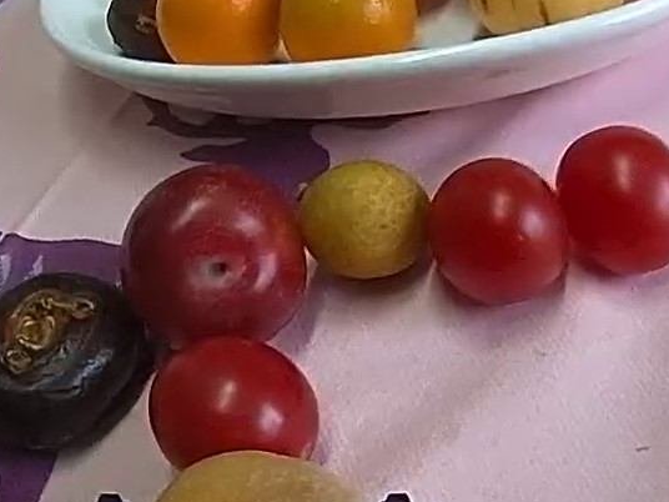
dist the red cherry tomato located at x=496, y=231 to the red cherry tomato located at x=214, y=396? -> 2.4in
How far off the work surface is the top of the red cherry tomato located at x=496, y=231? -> 1.0in
